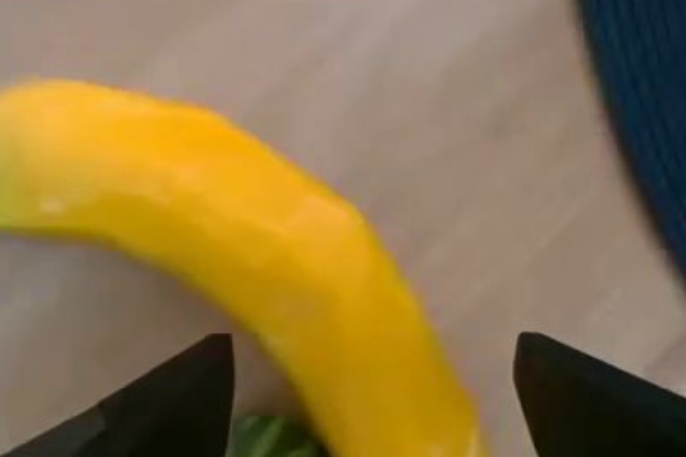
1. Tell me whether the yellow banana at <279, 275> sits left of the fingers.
yes
